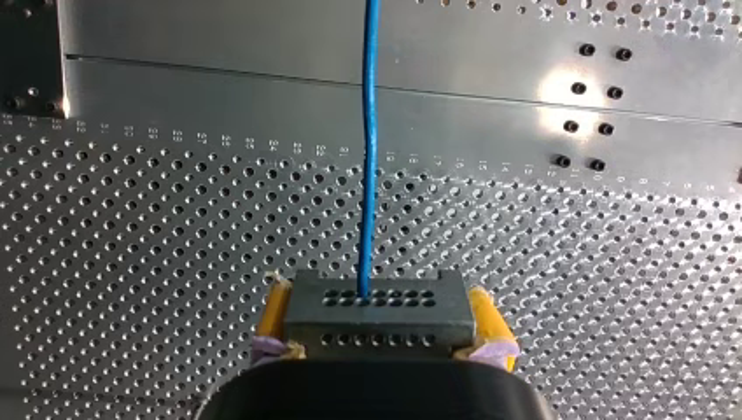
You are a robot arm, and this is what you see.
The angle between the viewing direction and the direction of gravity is 16 degrees.
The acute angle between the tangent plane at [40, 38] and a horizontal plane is 1 degree.
